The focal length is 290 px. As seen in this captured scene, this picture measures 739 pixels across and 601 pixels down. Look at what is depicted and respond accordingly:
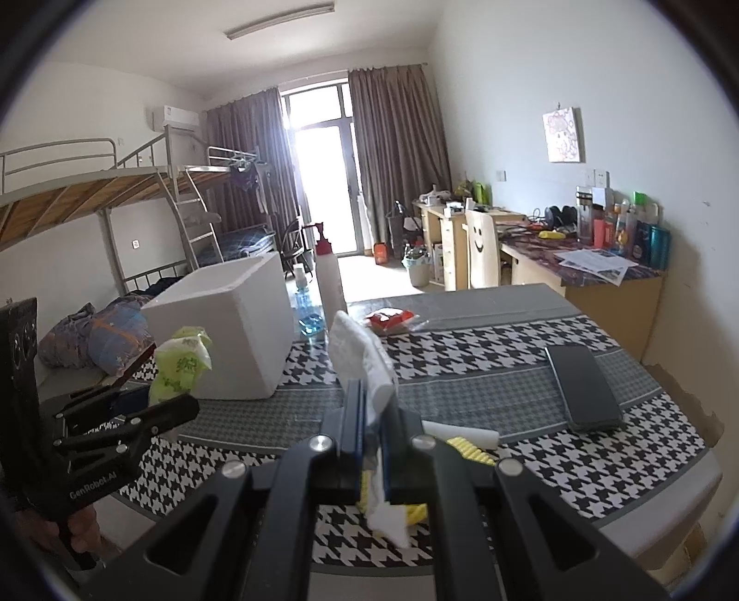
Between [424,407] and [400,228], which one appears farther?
[400,228]

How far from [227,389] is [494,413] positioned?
34.4cm

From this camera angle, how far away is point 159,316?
0.299 metres

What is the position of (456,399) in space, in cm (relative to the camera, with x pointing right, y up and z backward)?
(10.2, -10.0, -31.6)

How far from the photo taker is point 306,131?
330.4cm

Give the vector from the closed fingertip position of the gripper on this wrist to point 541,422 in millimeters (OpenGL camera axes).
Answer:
(187, -81, -126)

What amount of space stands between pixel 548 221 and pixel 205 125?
4.483m

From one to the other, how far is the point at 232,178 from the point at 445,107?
8.798 ft

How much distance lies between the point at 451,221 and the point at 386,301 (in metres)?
1.414

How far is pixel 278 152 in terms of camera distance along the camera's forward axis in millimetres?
3250

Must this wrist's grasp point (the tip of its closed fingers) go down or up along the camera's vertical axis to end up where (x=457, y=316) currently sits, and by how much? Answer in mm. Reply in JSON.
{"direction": "up", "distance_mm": 34}

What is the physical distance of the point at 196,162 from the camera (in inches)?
119.52

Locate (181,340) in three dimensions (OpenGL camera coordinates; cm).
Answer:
(-13.1, -1.7, -16.5)

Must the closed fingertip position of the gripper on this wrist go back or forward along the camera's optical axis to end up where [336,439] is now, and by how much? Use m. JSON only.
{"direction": "back", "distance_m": 0.044}

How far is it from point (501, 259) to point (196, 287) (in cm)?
106.3

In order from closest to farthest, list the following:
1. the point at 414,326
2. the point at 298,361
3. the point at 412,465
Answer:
1. the point at 412,465
2. the point at 298,361
3. the point at 414,326

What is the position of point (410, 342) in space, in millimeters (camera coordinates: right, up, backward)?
(64, -44, -446)

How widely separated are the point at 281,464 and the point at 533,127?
6.459 feet

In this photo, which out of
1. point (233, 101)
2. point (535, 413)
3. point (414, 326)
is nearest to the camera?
point (535, 413)

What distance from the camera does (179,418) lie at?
14.0 cm

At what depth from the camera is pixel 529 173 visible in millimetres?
1483

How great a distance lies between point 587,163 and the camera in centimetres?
90.3

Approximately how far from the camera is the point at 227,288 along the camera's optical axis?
0.970 ft

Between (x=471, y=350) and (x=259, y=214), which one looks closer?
(x=471, y=350)

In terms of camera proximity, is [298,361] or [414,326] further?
[414,326]

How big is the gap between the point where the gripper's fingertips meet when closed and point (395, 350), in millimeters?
305

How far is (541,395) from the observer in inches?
11.39
